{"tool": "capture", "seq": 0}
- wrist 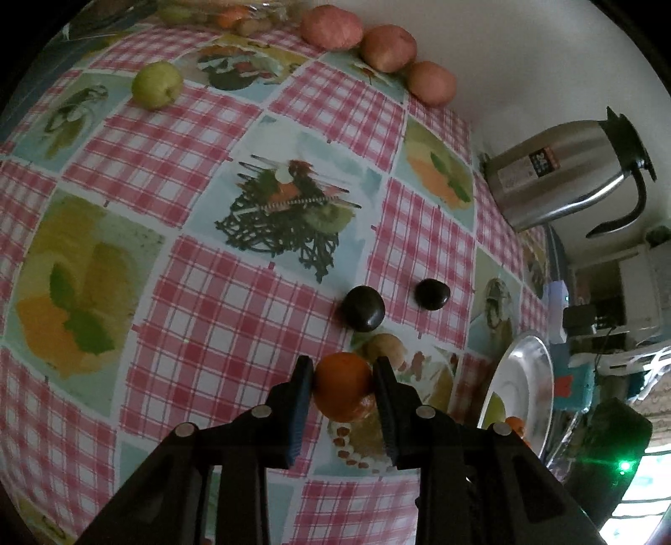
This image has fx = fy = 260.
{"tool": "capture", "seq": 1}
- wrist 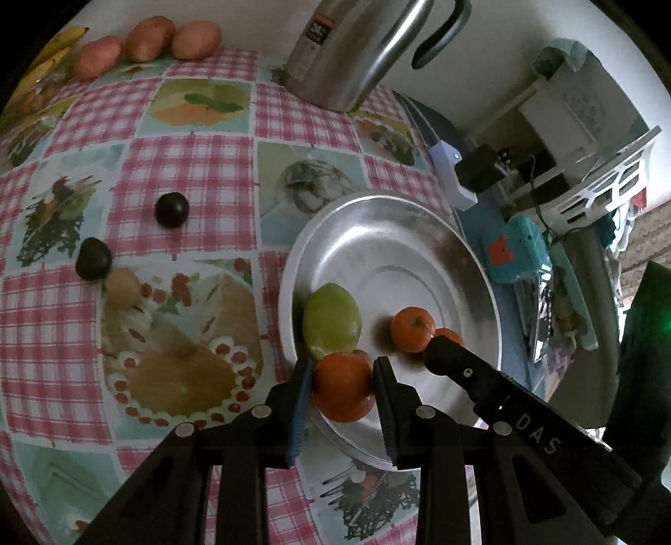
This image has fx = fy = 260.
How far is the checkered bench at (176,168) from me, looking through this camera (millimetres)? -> Estimated at 161 mm.
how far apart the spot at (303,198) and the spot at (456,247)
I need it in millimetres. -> Close to 165 mm.
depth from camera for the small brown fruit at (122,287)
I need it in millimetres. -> That's 111 mm.
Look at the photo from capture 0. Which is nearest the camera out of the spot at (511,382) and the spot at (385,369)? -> Should be the spot at (385,369).
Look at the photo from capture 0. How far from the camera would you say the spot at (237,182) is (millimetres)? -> Estimated at 149 mm.
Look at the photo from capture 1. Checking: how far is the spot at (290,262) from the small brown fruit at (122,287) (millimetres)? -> Around 108 mm.
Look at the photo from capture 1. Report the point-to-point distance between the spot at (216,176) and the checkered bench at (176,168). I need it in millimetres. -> approx 38 mm
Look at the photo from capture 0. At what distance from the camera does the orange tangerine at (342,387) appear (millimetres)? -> Depth: 106 mm.
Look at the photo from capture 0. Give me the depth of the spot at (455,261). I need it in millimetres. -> Its depth is about 231 mm.
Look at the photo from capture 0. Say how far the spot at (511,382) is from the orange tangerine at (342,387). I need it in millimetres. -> Close to 267 mm.
